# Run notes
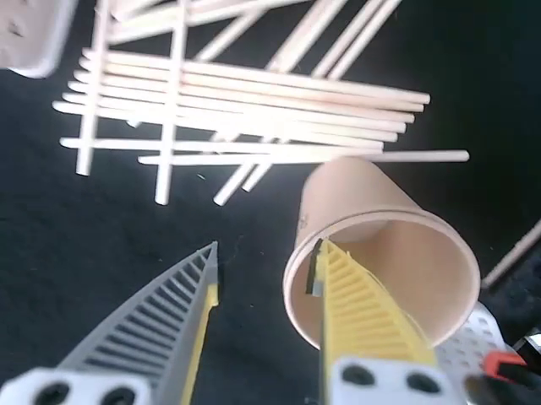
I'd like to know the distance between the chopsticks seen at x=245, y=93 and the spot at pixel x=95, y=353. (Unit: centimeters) Approximately 18.2 cm.
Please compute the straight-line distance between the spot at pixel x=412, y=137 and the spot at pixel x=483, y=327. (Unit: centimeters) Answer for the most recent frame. Around 12.9 cm, point to point.
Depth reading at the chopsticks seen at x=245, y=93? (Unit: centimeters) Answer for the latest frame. 23.3 cm.
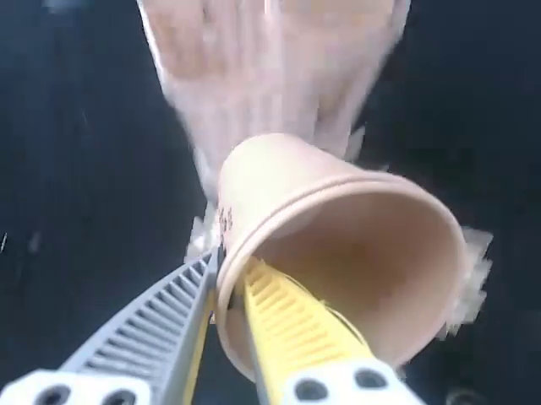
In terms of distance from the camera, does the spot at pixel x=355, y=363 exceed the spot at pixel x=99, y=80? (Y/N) N
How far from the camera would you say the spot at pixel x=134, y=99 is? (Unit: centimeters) Around 40.1 cm.
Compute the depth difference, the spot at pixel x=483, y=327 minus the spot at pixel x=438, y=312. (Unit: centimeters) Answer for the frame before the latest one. Approximately 7.9 cm.
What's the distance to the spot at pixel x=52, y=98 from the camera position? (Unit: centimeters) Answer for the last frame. It's 40.8 cm away.
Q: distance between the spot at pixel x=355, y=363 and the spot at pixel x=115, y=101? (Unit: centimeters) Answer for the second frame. My estimate is 39.6 cm.
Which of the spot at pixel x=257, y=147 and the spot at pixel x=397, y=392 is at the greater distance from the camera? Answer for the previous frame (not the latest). The spot at pixel x=257, y=147.
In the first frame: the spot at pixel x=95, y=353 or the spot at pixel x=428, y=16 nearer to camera The spot at pixel x=95, y=353 is in front.
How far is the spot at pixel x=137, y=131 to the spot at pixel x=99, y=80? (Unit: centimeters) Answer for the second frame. About 7.8 cm, straight-line.
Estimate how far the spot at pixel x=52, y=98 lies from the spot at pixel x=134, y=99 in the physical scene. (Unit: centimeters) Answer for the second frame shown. approx 9.0 cm
